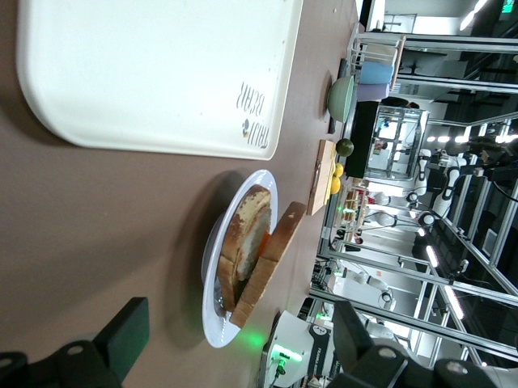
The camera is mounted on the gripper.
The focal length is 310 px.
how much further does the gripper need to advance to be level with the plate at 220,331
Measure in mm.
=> 191
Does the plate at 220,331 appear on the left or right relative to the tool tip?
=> left
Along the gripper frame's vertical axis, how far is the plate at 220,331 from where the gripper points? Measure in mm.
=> 112 down
